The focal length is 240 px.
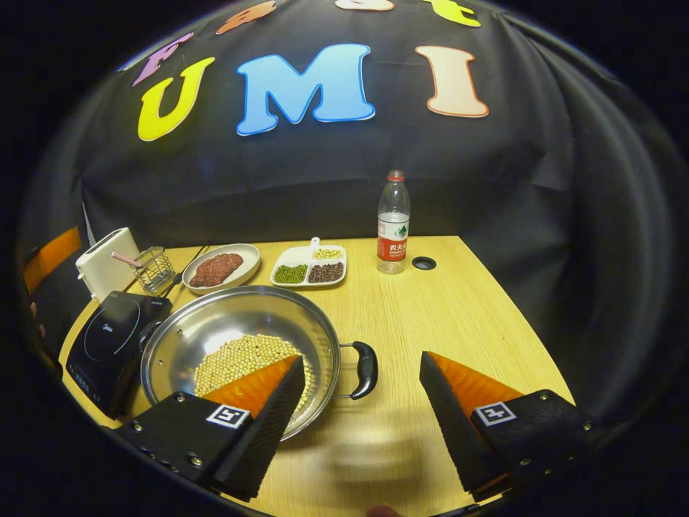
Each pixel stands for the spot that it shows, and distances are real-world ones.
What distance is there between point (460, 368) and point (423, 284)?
32.3cm

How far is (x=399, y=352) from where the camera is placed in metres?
0.286

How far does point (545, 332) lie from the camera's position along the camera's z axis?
0.527 metres

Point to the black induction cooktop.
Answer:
(110,337)

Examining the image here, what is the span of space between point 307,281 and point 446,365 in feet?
1.155

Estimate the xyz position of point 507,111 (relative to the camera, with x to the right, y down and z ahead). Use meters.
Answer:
(0.409, -0.440, 0.367)

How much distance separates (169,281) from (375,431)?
22.54 inches

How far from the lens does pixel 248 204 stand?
1.879 ft

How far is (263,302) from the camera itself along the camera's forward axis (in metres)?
0.332

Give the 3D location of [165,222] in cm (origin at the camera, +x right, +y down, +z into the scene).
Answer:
(-60.6, -13.9, 60.1)

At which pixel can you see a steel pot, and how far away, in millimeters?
(236, 327), 322 millimeters

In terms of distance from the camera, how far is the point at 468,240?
583 mm

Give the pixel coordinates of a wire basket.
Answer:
(153, 269)

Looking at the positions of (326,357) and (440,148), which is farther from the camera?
(440,148)

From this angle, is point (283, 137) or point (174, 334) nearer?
point (174, 334)

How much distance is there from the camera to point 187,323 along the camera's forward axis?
11.27 inches

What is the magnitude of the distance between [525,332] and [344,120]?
1.982ft

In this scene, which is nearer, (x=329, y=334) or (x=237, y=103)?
(x=329, y=334)

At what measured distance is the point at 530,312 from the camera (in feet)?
1.818

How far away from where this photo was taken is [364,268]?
48.7cm

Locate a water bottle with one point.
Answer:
(392, 222)
